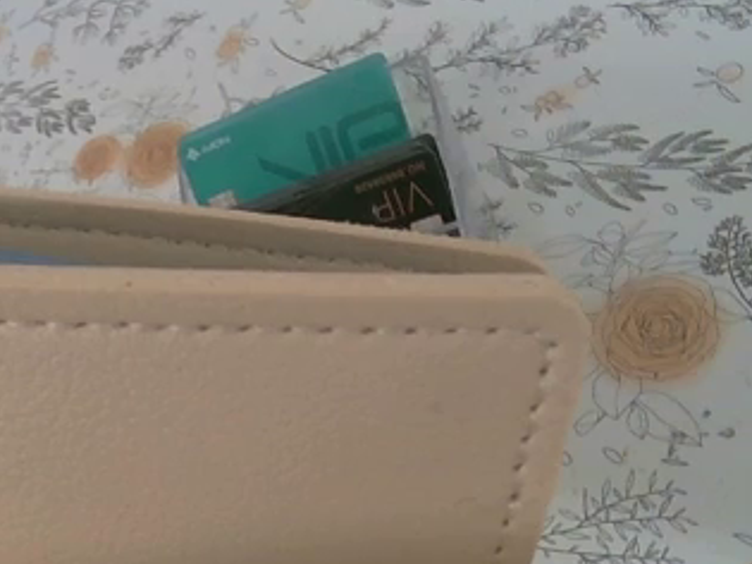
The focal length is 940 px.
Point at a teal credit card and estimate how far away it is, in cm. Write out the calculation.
Location: (337, 118)
Edge pixels: (187, 176), (397, 94)
Apparent size = sqrt((397 - 187)**2 + (176 - 94)**2) = 225 px
True size ~ 8.5 cm
Distance = focal length * true size / apparent size = 940 * 8.5 / 225 = 35.5 cm
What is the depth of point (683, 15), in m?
0.358
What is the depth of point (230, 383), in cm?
7.2
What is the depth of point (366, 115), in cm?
33.6
